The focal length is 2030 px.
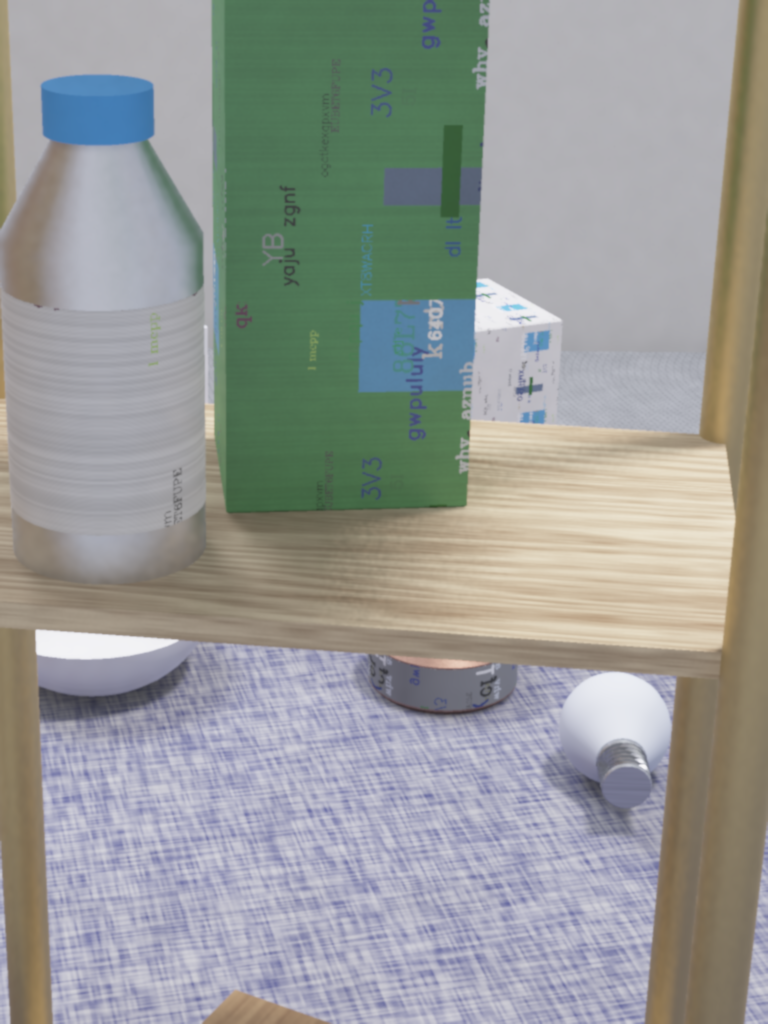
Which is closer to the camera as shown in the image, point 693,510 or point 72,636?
point 693,510

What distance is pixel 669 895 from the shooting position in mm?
757

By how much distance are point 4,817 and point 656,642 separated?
328mm

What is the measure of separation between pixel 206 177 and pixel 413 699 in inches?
129.82

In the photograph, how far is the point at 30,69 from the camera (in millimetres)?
4185

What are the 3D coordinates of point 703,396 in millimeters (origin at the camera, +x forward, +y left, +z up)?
(687, -108, 39)

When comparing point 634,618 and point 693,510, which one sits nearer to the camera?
point 634,618

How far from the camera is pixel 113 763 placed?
1064 mm

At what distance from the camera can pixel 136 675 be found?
3.614ft

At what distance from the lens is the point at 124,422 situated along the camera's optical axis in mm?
552

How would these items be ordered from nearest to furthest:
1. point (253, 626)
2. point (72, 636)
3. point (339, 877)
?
point (253, 626) < point (339, 877) < point (72, 636)

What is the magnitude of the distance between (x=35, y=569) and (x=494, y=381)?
25.91 inches

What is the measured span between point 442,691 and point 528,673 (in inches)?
3.08

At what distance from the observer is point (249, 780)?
3.451 ft

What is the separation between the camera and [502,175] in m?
4.322

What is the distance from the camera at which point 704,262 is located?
4420 mm

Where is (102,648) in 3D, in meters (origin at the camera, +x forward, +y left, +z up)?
(1.178, 0.163, -0.079)
